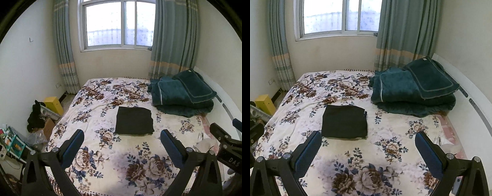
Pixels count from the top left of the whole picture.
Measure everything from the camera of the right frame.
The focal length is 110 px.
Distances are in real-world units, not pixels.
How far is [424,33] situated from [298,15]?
1.97 metres

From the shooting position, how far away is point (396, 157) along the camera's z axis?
2.486ft

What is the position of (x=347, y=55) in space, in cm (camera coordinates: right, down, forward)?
(-36.7, -66.1, 161.2)

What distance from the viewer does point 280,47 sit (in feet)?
4.12

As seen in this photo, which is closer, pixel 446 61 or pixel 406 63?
pixel 446 61

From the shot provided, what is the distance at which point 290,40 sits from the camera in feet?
4.42

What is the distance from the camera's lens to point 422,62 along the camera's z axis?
3.877 ft

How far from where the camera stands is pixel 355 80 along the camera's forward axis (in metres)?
1.39

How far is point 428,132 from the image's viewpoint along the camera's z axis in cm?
93.6

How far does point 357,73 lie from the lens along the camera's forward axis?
148.9 cm

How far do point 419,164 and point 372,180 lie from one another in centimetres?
38.6

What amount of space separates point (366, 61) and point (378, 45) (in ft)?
1.10

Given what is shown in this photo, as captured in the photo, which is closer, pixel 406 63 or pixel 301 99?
pixel 301 99

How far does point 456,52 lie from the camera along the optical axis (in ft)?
3.06

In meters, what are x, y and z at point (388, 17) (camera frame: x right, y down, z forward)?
(0.236, -1.043, 1.175)

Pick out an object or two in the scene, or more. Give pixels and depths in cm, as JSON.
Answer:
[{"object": "bed cover", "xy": [378, 167], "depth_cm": 69.5}]

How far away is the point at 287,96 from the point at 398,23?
1.73 m
